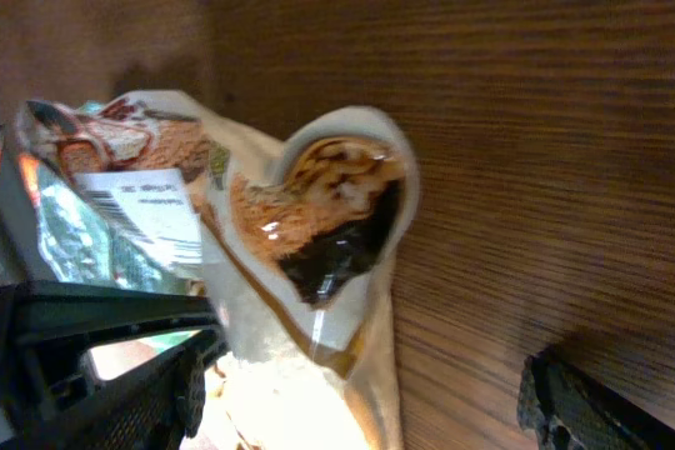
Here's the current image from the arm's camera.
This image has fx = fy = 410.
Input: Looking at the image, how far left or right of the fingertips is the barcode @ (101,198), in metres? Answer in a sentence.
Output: The TCP must translate sideways to align with the barcode @ (101,198), by 0.101 metres left.
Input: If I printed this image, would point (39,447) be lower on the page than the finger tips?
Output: Yep.
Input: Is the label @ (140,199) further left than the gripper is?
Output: Yep
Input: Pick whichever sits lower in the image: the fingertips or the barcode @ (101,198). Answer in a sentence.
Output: The fingertips are lower in the image.
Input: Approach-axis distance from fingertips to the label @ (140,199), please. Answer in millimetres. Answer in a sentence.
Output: Only counting the approach direction, the label @ (140,199) is forward of the fingertip plane by 67 millimetres.
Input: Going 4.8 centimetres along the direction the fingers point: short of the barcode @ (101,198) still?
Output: Yep
